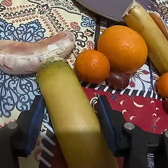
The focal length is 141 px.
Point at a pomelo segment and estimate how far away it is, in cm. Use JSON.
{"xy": [32, 55], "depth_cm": 12.8}
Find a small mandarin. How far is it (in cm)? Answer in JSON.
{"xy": [91, 66], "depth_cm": 13.1}
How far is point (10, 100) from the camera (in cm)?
11.6
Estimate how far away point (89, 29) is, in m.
0.195
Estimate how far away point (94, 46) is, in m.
0.181
